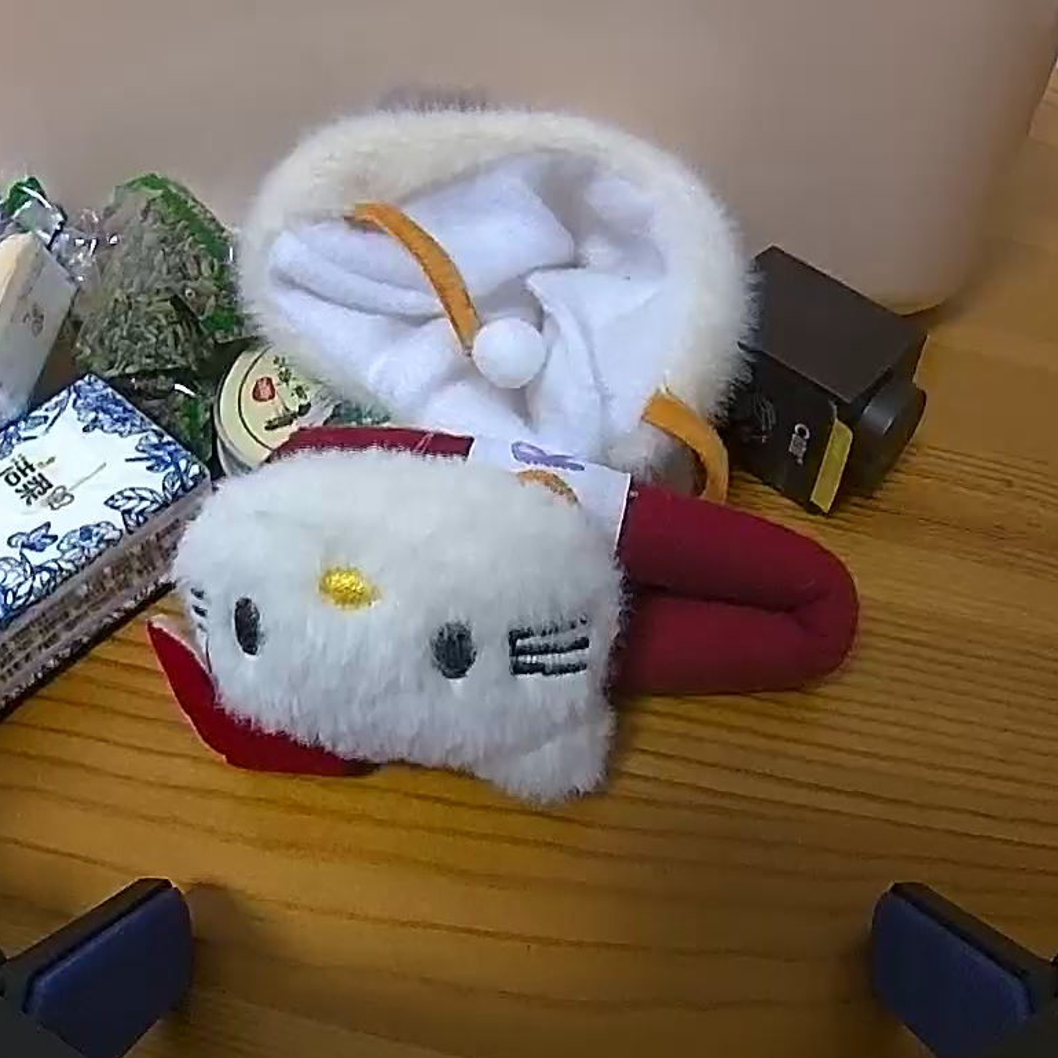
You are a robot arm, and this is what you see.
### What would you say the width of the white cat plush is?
4.5 centimetres wide.

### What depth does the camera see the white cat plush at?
Estimated at 13.7 centimetres.

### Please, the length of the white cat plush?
I'd say 6.5 centimetres.

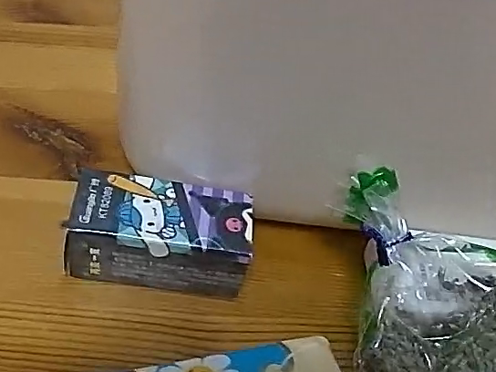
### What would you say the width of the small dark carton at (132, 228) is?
3.0 centimetres wide.

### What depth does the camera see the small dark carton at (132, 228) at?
Estimated at 18.0 centimetres.

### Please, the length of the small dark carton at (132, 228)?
I'd say 5.0 centimetres.

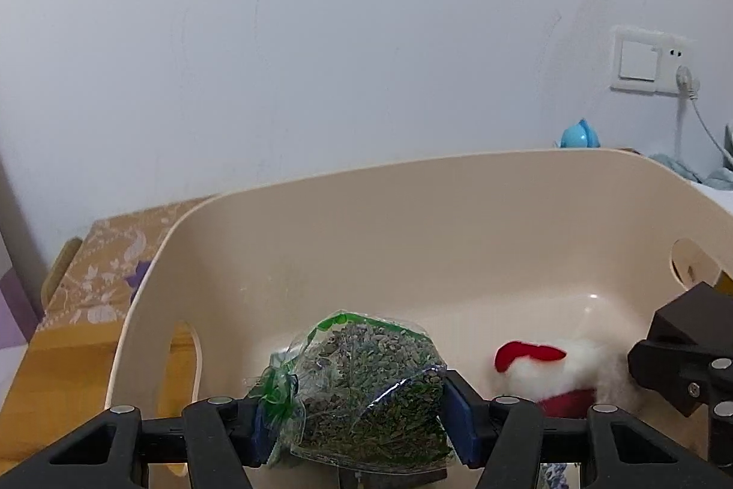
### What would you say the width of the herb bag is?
5.4 centimetres wide.

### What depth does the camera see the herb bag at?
Estimated at 12.9 centimetres.

